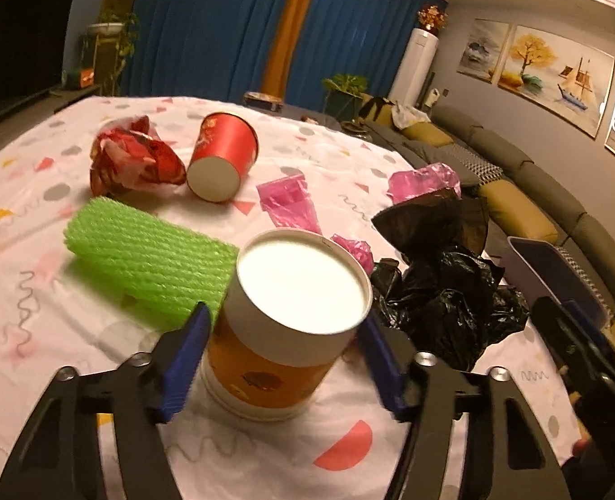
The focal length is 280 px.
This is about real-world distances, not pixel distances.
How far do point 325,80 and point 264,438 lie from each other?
1488mm

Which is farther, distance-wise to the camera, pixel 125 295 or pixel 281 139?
pixel 281 139

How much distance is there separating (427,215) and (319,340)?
15.9cm

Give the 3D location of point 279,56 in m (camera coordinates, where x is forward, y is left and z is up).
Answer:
(2.425, 0.258, 2.079)

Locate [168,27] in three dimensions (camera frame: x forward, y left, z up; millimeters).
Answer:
(1916, 1425, 2367)

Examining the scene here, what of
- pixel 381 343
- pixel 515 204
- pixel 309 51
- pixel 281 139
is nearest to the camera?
pixel 381 343

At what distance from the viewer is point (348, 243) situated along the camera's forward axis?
17.4 centimetres

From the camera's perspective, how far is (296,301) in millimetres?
92

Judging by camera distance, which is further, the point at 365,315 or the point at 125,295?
the point at 125,295

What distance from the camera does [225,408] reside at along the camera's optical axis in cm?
11.8

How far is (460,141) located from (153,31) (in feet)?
10.955

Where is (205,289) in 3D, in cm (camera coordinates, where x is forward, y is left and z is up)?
(14.1, 5.5, -2.2)

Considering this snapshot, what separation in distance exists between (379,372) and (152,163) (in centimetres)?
21.3

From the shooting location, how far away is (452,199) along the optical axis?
189mm

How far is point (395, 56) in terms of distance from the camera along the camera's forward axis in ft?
8.614

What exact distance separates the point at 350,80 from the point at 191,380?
148.8 cm

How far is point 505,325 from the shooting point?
0.146 m

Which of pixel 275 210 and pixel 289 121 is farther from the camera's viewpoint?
pixel 289 121

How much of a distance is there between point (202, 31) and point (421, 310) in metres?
3.225

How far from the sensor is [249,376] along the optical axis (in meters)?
0.101

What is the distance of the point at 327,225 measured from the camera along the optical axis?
27.4cm

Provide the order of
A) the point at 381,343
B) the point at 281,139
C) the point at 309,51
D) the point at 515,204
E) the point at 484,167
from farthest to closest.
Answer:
the point at 309,51, the point at 484,167, the point at 515,204, the point at 281,139, the point at 381,343

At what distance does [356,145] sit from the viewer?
552mm
